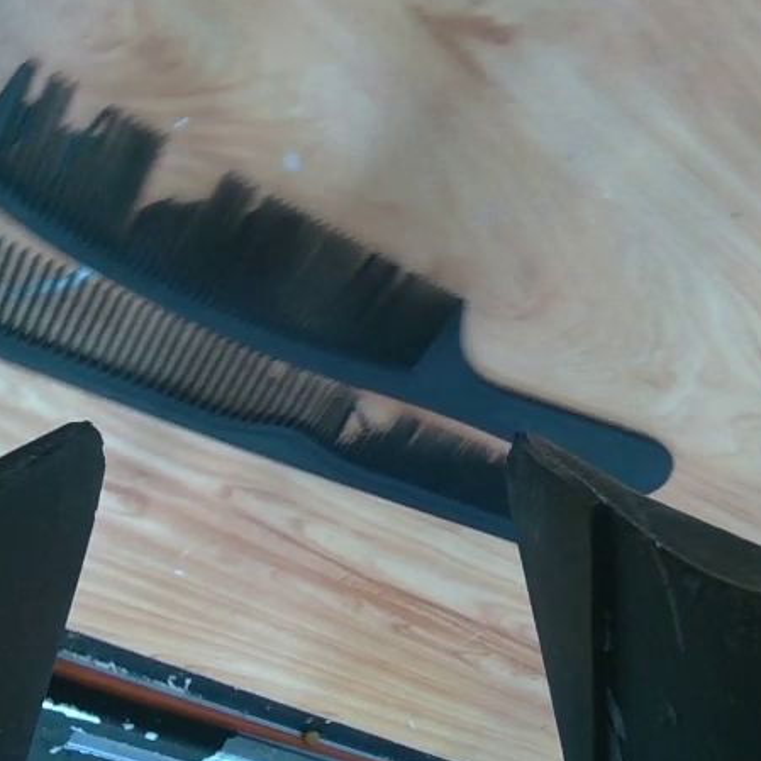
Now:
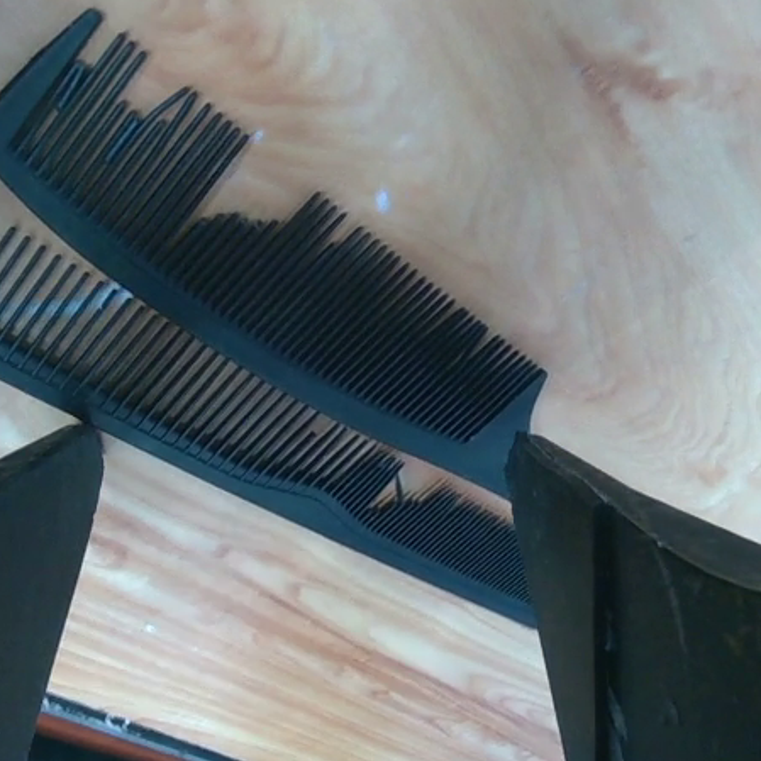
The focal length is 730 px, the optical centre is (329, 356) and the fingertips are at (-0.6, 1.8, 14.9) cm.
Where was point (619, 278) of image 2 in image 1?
[515, 201]
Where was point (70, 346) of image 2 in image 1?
[61, 328]
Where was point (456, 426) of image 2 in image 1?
[397, 357]
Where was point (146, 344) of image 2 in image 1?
[119, 318]
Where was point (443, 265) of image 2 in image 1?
[355, 210]
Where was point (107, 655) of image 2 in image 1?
[147, 601]
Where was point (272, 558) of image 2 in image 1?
[271, 496]
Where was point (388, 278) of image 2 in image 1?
[302, 236]
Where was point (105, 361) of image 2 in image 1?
[91, 336]
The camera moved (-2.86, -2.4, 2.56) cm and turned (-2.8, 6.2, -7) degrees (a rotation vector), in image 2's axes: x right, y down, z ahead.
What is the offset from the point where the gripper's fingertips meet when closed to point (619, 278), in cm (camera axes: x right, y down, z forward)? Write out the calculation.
Same point in image 1: (515, 201)
Lens distortion: small
Corrected for the turn = (515, 201) rotated by (2.8, -6.2, 7) degrees = (454, 186)
Shift in x = 454 - 619 = -165 px
Pixels from centre = 454 - 329 = 125 px
Depth = (focal length * move right - pixels from centre * move ahead) / shift = (730 * (-2.86) - 125 * 2.56) / (-165) = (-2087.8 - 320) / (-165) = -2407.8 / (-165) = 14.6 cm
Right of the camera = (x - centre x) * depth / focal length = (619 - 329) * 14.6 / 730 = 5.8 cm
Down from the camera = (y - centre y) * depth / focal length = (278 - 356) * 14.6 / 730 = -1.6 cm
Offset = (right, down, depth) - fingertips = (5.8, -1.6, 14.6) - (-0.6, 1.8, 14.9) = (6.4, -3.4, -0.3) cm
Between the fingers? no
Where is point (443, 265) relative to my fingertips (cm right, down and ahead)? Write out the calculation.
Same point in image 1: (355, 210)
Lens distortion: small
Corrected for the turn = (355, 210) rotated by (2.8, -6.2, 7) degrees = (296, 172)
Shift in x = 296 - 443 = -147 px
Pixels from centre = 296 - 329 = -33 px
Depth = (focal length * move right - pixels from centre * move ahead) / shift = (730 * (-2.86) - (-33) * 2.56) / (-147) = (-2087.8 - (-84.48)) / (-147) = -2003.32 / (-147) = 13.6 cm
Right of the camera = (x - centre x) * depth / focal length = (443 - 329) * 13.6 / 730 = 2.1 cm
Down from the camera = (y - centre y) * depth / focal length = (265 - 356) * 13.6 / 730 = -1.7 cm
Offset = (right, down, depth) - fingertips = (2.1, -1.7, 13.6) - (-0.6, 1.8, 14.9) = (2.7, -3.5, -1.3) cm
Between the fingers? no
